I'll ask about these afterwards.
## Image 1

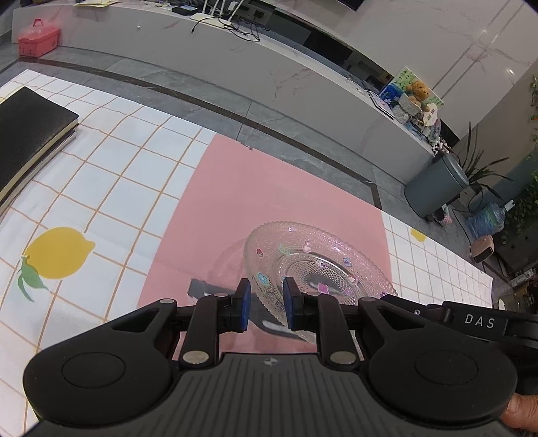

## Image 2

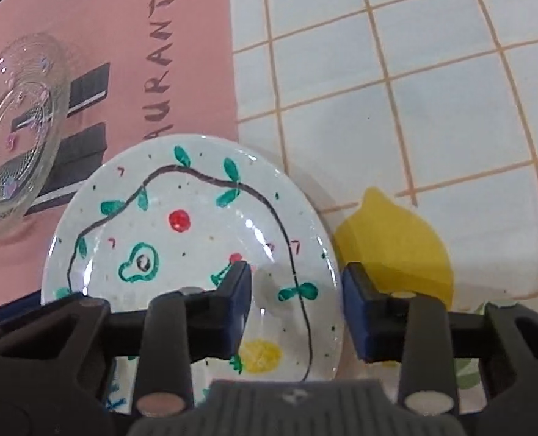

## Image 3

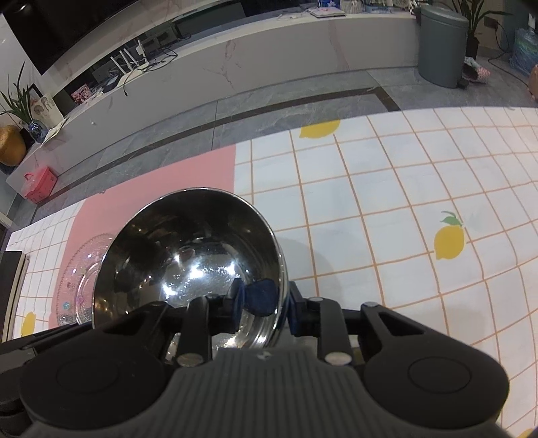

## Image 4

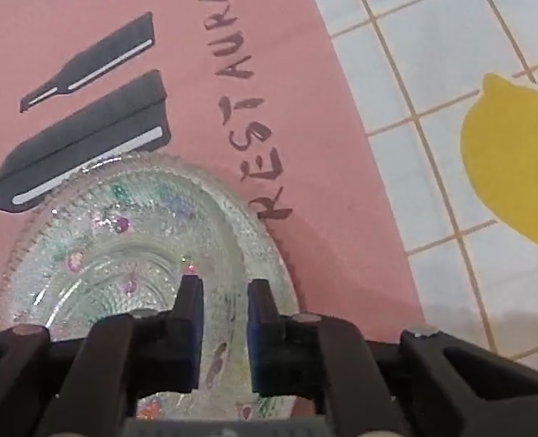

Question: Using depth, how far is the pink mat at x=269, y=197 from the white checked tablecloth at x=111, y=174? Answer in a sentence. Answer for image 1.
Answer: A string stretched from the pink mat at x=269, y=197 to the white checked tablecloth at x=111, y=174 would measure 18.5 cm.

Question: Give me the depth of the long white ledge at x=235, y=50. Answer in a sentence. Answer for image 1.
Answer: Relative to the camera, the long white ledge at x=235, y=50 sits at a depth of 98.6 cm.

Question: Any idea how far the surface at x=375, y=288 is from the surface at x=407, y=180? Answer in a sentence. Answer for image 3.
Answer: The surface at x=407, y=180 lies at a distance from the surface at x=375, y=288 of about 11.7 cm.

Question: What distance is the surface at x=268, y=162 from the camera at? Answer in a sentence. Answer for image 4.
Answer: The distance between the lens and the surface at x=268, y=162 is 22.1 cm.

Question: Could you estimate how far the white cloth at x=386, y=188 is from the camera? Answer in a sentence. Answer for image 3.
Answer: From where the picture was taken, the white cloth at x=386, y=188 is about 22.2 cm away.

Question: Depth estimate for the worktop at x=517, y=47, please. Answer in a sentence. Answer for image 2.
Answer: Measured from the camera, the worktop at x=517, y=47 is 15.8 cm away.

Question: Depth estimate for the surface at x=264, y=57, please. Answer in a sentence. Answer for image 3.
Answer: The z-distance from the camera to the surface at x=264, y=57 is 99.6 cm.

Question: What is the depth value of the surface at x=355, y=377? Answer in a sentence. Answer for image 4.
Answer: The surface at x=355, y=377 has a depth from the camera of 7.8 cm.

